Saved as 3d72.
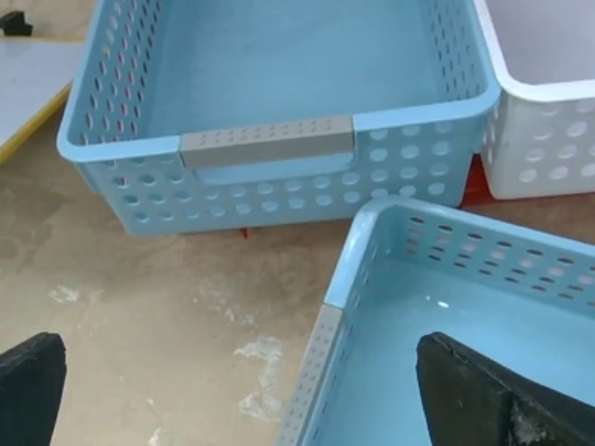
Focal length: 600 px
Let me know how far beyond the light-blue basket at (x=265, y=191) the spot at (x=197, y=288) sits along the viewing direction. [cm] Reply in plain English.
Relative to the camera, the spot at (x=197, y=288) is deeper than the light-blue basket at (x=265, y=191) by 11.5 cm.
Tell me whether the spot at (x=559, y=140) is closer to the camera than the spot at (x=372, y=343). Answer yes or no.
Yes
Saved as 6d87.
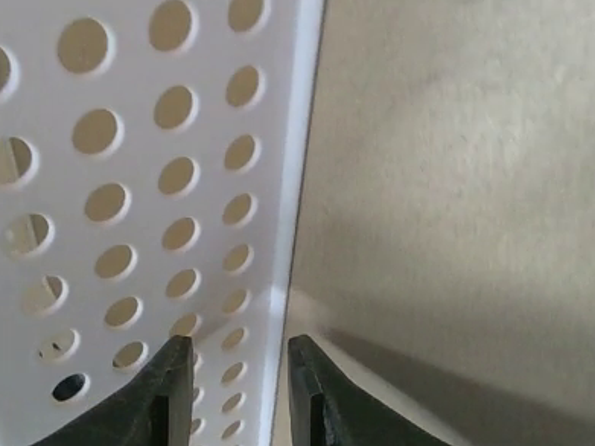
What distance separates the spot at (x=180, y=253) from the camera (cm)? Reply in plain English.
As far as I can tell, the spot at (x=180, y=253) is 12.9 cm from the camera.
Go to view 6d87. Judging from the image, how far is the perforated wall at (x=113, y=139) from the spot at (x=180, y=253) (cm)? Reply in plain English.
As the crow flies, the perforated wall at (x=113, y=139) to the spot at (x=180, y=253) is 3.1 cm.
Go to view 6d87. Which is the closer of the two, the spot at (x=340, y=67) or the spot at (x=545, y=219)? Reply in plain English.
Checking the spot at (x=340, y=67) against the spot at (x=545, y=219), the one with less depth is the spot at (x=545, y=219).
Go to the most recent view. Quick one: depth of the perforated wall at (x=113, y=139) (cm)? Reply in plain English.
From the lens, the perforated wall at (x=113, y=139) is about 10.8 cm away.
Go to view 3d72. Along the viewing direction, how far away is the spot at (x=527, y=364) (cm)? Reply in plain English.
The distance from the camera to the spot at (x=527, y=364) is 37.8 cm.
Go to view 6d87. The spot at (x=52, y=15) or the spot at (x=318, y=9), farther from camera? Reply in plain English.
Of the spot at (x=52, y=15) and the spot at (x=318, y=9), the more distant from the viewpoint is the spot at (x=318, y=9).
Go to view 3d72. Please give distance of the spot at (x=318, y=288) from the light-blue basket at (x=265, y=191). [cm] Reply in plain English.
The light-blue basket at (x=265, y=191) lies at a distance from the spot at (x=318, y=288) of about 12.7 cm.
